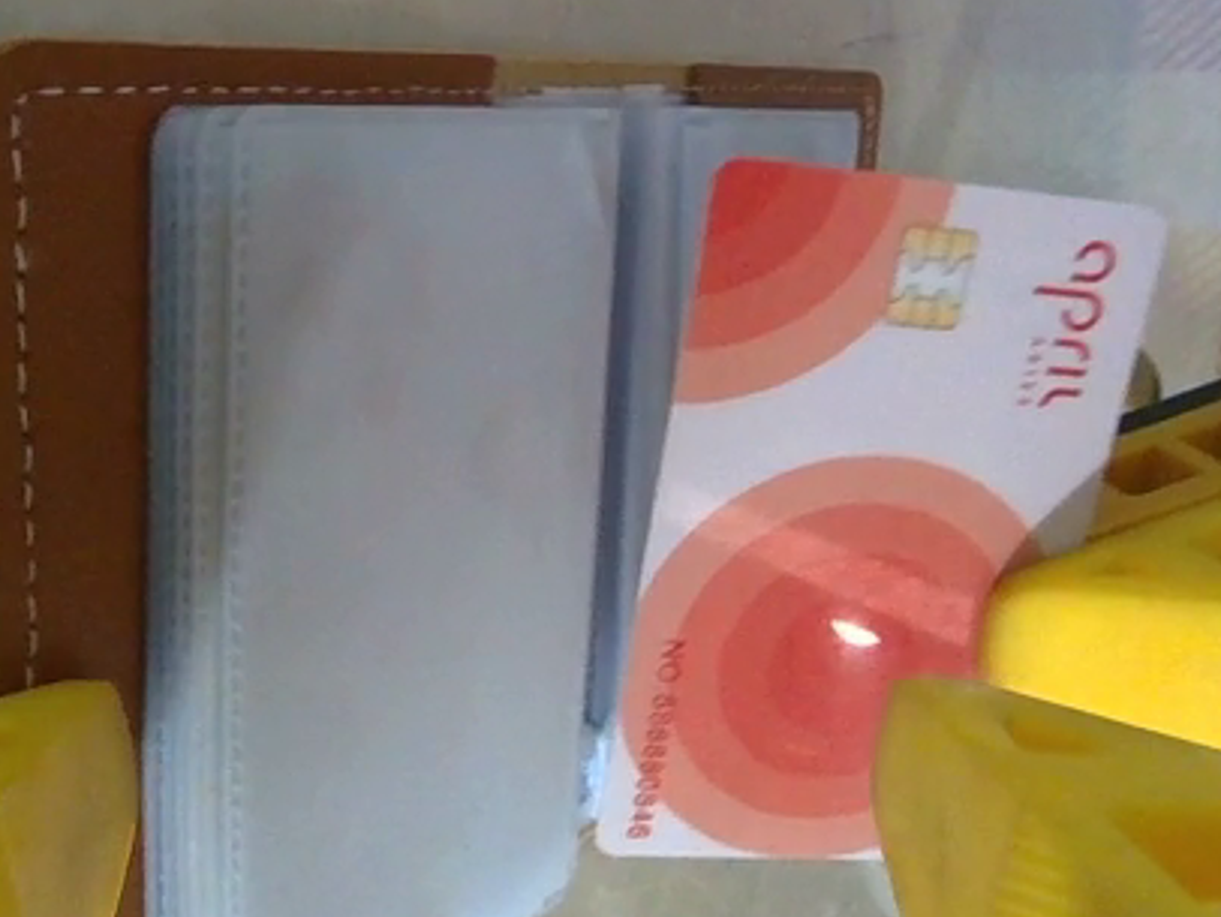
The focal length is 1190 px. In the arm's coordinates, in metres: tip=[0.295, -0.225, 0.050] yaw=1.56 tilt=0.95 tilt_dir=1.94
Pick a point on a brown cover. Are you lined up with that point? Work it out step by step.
Brown cover: pixel (58, 115)
Where the gripper would land if lowered straight down: (314, 673)
Gap right in the image ~ -0.021 m
Gap up in the image ~ 0.050 m
Image right, in the arm's axes = (cos(yaw), sin(yaw)) = (cos(1.56), sin(1.56)) = (0.011, 1.000)
Image up, in the arm's axes = (-sin(yaw), cos(yaw)) = (-1.000, 0.011)
Move = gap right * image right + gap up * image up = -0.021 * (0.011, 1.000) + 0.050 * (-1.000, 0.011) = (-0.050, -0.020) m
Goal = tip + move = (0.295, -0.225) + (-0.050, -0.020) = (0.245, -0.245) m
Distance to move = sqrt((-0.050)**2 + (-0.020)**2) = 0.054 m
Lined up (within 0.02 m)? 0.054 >= 0.02, so no
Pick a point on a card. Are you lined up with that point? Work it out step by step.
Card: pixel (906, 347)
Where the gripper would land if lowered straight down: (314, 673)
Gap right in the image ~ 0.063 m
Gap up in the image ~ 0.024 m
Image right, in the arm's axes = (cos(yaw), sin(yaw)) = (cos(1.56), sin(1.56)) = (0.011, 1.000)
Image up, in the arm's axes = (-sin(yaw), cos(yaw)) = (-1.000, 0.011)
Move = gap right * image right + gap up * image up = 0.063 * (0.011, 1.000) + 0.024 * (-1.000, 0.011) = (-0.023, 0.063) m
Goal = tip + move = (0.295, -0.225) + (-0.023, 0.063) = (0.272, -0.162) m
Distance to move = sqrt((-0.023)**2 + 0.063**2) = 0.067 m
Lined up (within 0.02 m)? 0.067 >= 0.02, so no
